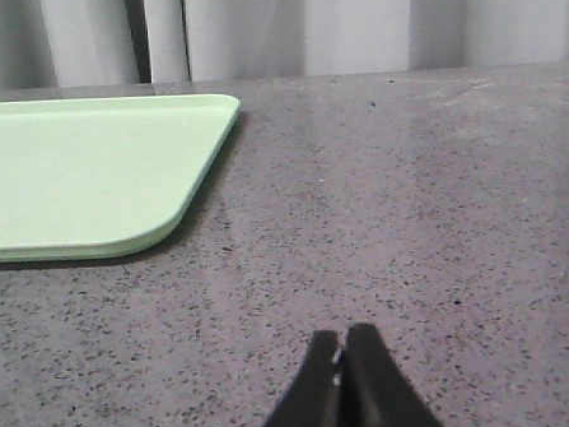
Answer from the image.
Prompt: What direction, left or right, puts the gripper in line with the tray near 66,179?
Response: Left

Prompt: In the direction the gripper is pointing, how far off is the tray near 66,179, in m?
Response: Roughly 0.299 m

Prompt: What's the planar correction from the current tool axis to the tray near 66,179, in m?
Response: 0.187 m to the left and 0.061 m down

